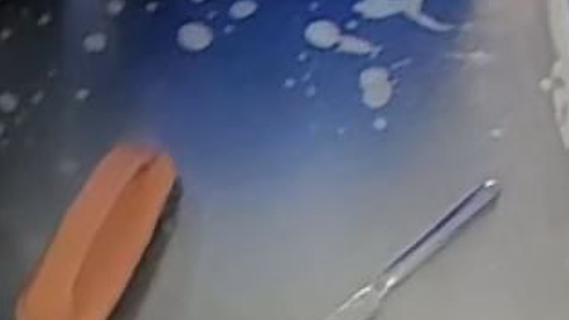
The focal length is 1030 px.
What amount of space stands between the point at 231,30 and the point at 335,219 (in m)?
0.176

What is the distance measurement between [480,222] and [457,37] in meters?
0.168

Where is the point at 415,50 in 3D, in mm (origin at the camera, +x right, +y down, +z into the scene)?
(99, -83, 775)

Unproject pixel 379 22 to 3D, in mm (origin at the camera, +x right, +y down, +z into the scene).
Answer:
(72, -105, 784)

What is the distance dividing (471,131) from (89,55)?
0.919 feet

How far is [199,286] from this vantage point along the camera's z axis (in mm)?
657

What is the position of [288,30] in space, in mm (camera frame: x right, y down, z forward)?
(3, -98, 775)

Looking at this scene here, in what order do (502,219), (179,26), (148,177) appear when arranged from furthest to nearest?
1. (179,26)
2. (502,219)
3. (148,177)

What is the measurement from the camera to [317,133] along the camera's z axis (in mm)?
727

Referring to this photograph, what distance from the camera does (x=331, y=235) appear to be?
2.238 ft

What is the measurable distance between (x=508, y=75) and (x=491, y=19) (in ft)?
0.198

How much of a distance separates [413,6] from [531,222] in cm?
20.6

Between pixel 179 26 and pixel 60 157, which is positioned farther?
pixel 179 26

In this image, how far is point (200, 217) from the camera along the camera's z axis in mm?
682

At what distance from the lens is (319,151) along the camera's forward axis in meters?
0.721

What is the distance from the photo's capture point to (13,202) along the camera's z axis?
0.676 m

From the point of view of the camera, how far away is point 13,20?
758mm

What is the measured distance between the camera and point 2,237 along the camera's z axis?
0.669 metres

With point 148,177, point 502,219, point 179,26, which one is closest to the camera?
point 148,177

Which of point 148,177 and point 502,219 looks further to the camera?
point 502,219

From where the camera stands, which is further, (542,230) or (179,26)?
(179,26)

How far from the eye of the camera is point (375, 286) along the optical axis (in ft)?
2.151

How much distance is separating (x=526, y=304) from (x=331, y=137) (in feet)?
0.580
